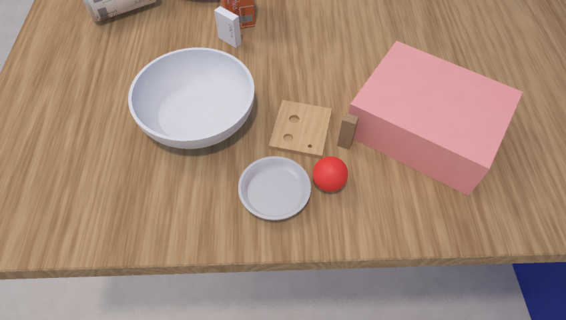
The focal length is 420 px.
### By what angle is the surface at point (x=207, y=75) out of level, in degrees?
43 degrees

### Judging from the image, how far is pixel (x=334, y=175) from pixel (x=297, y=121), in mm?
122 mm

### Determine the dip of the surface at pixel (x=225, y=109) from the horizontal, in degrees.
0 degrees

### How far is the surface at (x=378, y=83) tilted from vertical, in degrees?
90 degrees

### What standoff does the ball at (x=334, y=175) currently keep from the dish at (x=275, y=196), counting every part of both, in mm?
5 mm

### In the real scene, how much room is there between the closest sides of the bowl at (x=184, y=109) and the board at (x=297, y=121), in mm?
39 mm

